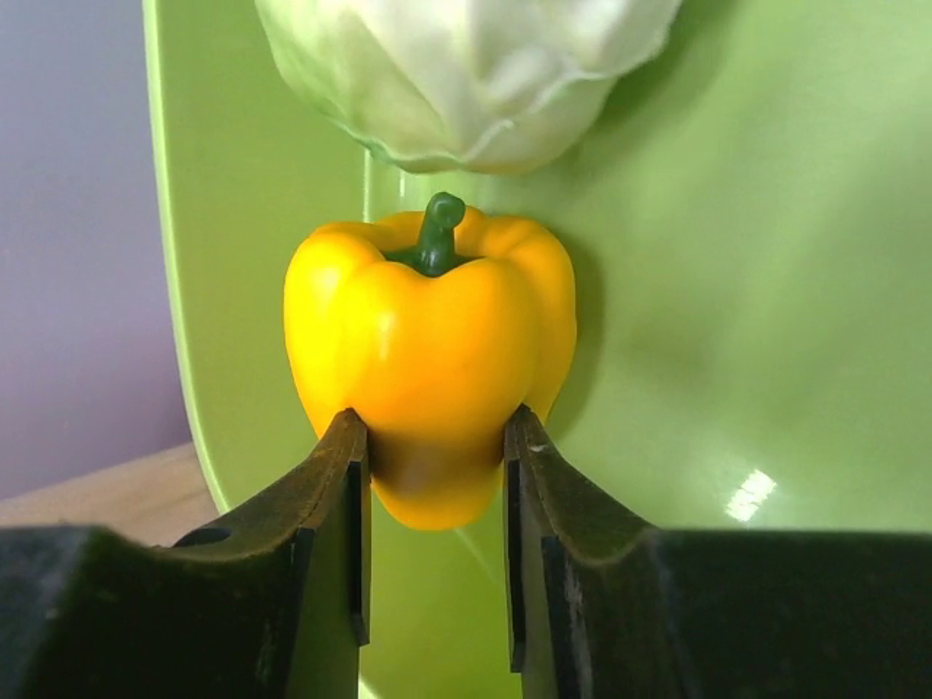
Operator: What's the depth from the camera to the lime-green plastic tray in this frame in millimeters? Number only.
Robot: 136
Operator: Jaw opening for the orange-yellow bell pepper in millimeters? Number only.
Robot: 72
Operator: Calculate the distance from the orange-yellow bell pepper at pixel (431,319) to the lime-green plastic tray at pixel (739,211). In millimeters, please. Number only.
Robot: 79
